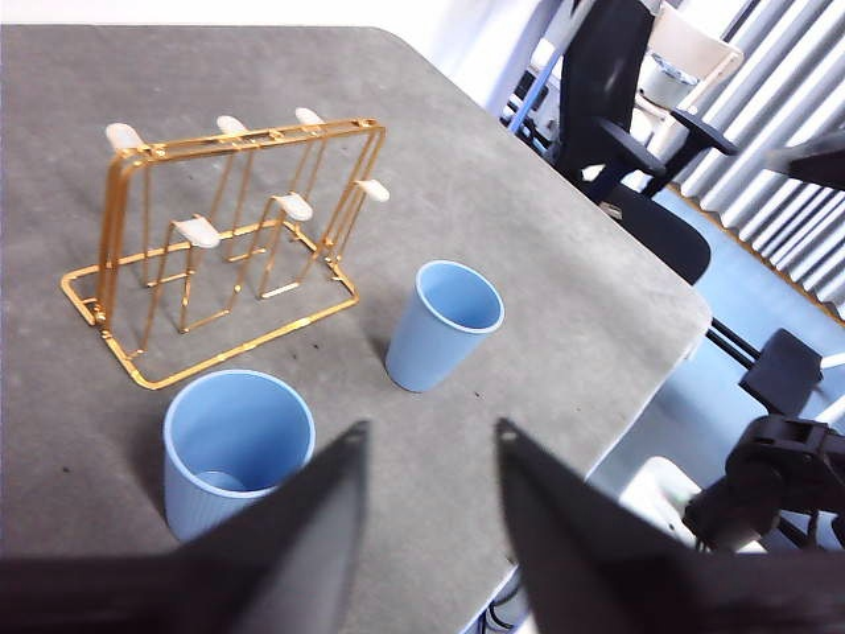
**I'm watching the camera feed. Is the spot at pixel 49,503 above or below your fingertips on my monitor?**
The spot at pixel 49,503 appears below the fingertips in the photo.

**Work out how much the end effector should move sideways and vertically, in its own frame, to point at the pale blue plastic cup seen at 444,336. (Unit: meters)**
Go 0.010 meters to the right and 0.115 meters down.

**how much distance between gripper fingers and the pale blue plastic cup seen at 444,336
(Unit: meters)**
Estimated at 0.361 meters.

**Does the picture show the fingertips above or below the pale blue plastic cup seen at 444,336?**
In the picture, the fingertips are below the pale blue plastic cup seen at 444,336.

